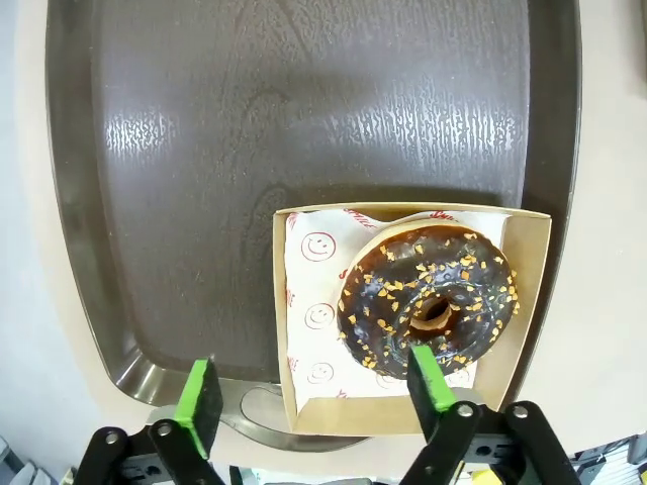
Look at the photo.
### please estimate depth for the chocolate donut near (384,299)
It's 16.3 centimetres away.

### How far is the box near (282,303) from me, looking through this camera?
The depth is 18.0 centimetres.

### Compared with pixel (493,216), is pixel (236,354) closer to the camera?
Nope.

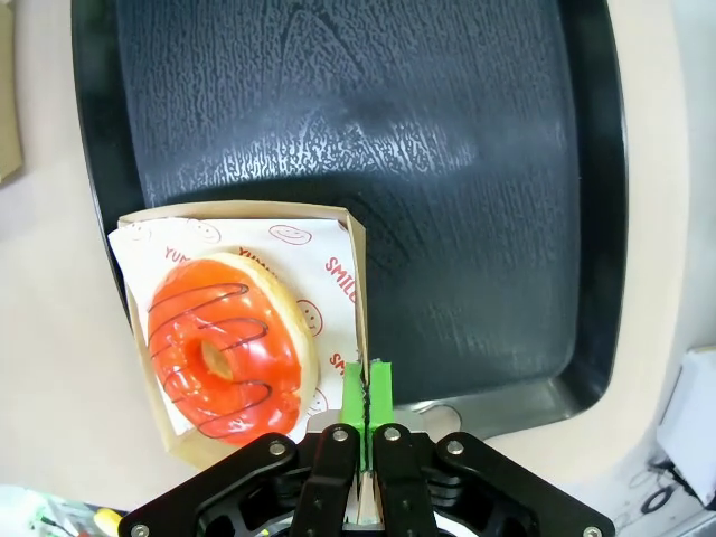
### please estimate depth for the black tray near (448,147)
It's 19.9 centimetres away.

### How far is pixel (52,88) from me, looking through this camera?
The depth is 18.7 centimetres.

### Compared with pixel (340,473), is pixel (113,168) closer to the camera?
Nope.

